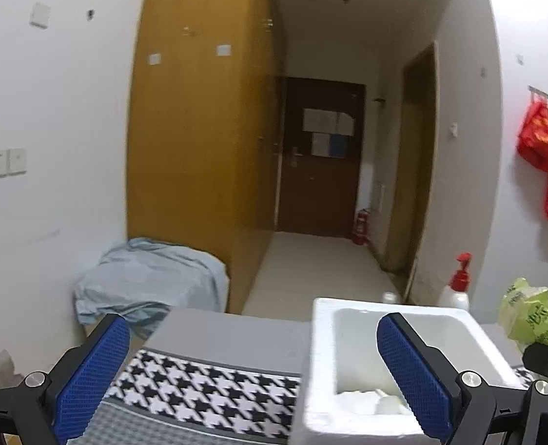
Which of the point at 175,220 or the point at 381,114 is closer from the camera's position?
the point at 175,220

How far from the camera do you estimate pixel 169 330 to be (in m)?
0.47

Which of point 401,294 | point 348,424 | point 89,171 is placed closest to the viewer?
point 348,424

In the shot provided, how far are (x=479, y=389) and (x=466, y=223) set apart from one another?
67.54 inches

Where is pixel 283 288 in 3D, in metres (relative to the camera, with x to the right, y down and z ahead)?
(0.080, 0.532, 2.379)

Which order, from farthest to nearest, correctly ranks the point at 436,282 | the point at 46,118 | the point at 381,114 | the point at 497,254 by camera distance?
the point at 381,114, the point at 436,282, the point at 497,254, the point at 46,118

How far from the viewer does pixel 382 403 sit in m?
0.27

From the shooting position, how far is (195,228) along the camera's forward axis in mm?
1446

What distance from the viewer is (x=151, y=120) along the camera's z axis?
1342 mm

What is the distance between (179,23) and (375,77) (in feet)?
9.88

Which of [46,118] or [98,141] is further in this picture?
[98,141]

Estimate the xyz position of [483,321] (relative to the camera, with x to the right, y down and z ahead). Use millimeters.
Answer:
(1163, 532, 1287)

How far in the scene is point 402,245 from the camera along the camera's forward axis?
274.7 centimetres

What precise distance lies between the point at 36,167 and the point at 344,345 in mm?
1080

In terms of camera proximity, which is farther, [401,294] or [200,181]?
[401,294]

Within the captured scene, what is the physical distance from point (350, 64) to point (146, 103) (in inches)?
120.78

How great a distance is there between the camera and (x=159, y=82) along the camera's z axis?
50.99 inches

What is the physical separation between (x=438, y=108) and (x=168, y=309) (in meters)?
2.10

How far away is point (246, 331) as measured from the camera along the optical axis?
505 mm

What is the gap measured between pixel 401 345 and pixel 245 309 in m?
2.00

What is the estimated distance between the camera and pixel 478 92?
4.179 feet

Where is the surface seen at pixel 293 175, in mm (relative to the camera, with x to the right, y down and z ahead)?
(253, -605, 3864)

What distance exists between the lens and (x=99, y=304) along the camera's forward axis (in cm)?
100.3
